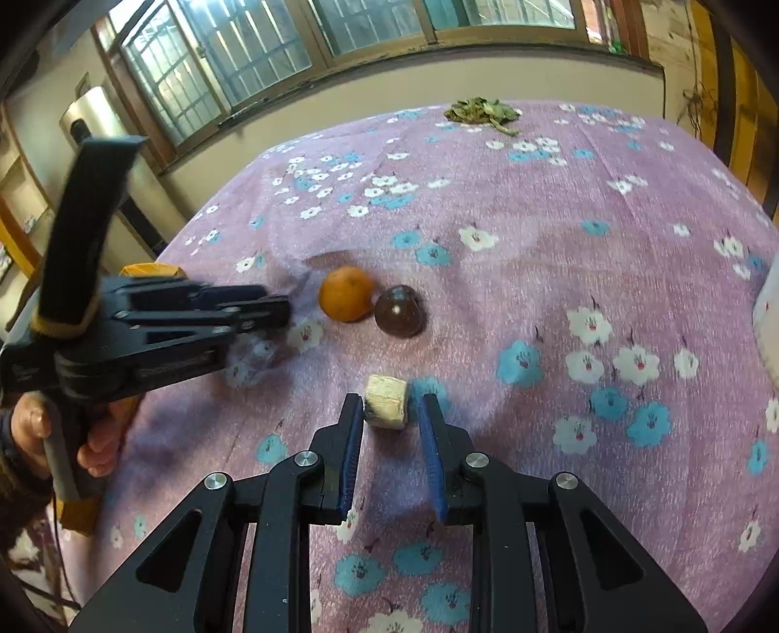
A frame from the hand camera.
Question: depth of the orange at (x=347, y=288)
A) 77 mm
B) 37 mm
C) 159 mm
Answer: C) 159 mm

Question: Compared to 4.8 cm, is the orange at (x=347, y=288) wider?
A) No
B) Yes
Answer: A) No

